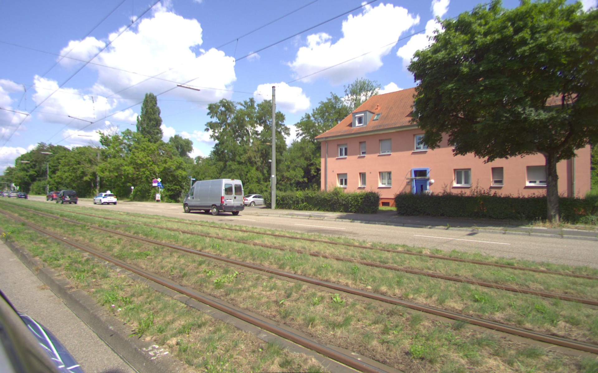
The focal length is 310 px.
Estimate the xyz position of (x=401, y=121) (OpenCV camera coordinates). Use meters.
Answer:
(9.10, -5.31, 26.32)

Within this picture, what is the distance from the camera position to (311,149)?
54742 millimetres

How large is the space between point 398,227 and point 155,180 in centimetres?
3979

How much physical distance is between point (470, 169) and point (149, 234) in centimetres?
2274

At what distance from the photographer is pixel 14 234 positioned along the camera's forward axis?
30.4ft

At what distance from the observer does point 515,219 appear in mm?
15696

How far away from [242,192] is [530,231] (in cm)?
1554

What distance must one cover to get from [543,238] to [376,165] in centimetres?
1790

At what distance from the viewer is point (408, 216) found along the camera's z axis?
19.0 m

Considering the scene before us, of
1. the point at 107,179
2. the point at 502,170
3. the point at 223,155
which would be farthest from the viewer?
the point at 107,179

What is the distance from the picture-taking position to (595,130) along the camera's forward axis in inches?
520

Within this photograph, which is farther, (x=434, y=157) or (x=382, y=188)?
(x=382, y=188)

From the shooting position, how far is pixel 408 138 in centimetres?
2622

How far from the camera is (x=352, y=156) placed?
29.8 metres

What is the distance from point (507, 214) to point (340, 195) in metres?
10.1

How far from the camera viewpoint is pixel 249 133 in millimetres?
51502

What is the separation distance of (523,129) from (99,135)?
66202 millimetres

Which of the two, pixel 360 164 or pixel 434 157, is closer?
pixel 434 157

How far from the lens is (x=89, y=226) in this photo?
37.8 feet

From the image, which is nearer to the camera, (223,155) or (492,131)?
(492,131)

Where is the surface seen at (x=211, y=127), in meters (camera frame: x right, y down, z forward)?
(-13.04, -8.86, 49.00)

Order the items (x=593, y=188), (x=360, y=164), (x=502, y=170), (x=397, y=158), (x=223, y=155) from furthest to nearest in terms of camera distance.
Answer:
1. (x=223, y=155)
2. (x=360, y=164)
3. (x=397, y=158)
4. (x=502, y=170)
5. (x=593, y=188)

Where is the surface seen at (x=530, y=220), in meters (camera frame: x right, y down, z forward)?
(11.62, 1.68, 15.30)
